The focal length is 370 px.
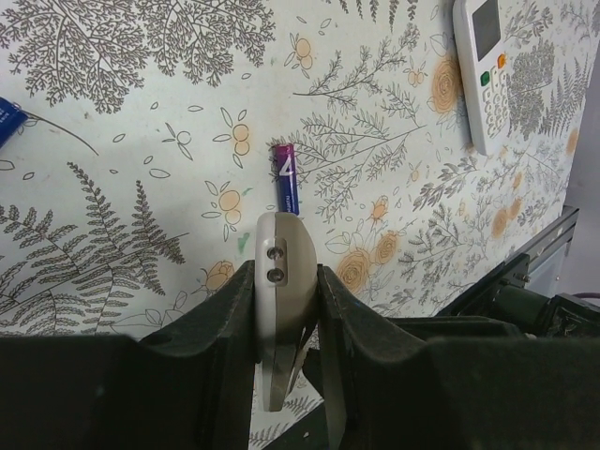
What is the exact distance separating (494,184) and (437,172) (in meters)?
0.125

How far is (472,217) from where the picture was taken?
39.1 centimetres

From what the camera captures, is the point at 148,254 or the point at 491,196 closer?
the point at 148,254

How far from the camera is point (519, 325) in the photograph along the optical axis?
0.443 meters

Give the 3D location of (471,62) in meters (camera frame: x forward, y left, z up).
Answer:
(0.280, -0.137, 0.128)

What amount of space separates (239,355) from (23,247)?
0.371 ft

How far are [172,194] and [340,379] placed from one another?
0.136 metres

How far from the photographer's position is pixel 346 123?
0.787ft

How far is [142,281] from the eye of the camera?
0.182 m

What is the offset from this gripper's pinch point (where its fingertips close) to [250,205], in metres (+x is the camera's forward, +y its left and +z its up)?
(0.061, 0.023, 0.031)

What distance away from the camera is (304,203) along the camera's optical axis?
23.6cm

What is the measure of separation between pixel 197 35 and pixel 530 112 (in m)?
0.401

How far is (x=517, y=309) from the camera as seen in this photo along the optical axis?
1.461ft

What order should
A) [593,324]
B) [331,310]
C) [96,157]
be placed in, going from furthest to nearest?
[593,324]
[96,157]
[331,310]

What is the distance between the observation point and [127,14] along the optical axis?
0.484 feet

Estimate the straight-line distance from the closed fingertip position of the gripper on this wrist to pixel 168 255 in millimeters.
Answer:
72

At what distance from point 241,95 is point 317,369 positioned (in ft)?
0.471

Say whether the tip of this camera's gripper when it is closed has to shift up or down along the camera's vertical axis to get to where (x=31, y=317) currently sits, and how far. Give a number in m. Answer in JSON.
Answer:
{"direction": "down", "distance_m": 0.020}

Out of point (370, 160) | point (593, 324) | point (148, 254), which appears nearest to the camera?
point (148, 254)

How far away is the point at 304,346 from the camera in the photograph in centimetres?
12.8

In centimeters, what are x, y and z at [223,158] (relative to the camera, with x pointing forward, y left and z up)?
(19.2, 3.6, 3.6)

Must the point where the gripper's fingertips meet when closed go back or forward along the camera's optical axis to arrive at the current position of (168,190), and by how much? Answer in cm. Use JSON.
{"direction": "forward", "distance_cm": 2.9}

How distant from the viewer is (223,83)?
0.594 feet

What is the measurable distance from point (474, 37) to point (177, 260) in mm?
264

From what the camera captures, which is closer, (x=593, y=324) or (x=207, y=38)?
(x=207, y=38)

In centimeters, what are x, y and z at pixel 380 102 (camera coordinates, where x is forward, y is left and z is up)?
(25.4, -6.1, 8.7)

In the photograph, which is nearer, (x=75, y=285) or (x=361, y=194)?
(x=75, y=285)
